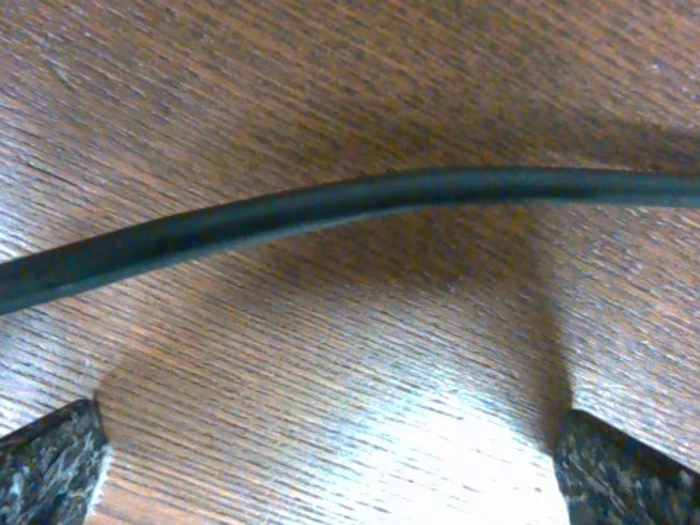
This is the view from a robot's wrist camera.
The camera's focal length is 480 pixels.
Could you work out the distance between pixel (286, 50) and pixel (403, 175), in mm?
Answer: 29
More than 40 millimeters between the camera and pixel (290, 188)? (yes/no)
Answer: Yes.
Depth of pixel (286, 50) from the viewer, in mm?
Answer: 79
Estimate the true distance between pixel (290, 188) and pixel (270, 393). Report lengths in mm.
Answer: 42
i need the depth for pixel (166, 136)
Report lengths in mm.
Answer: 83
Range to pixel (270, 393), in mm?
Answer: 97
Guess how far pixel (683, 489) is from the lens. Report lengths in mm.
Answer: 65
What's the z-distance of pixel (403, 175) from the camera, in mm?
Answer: 82
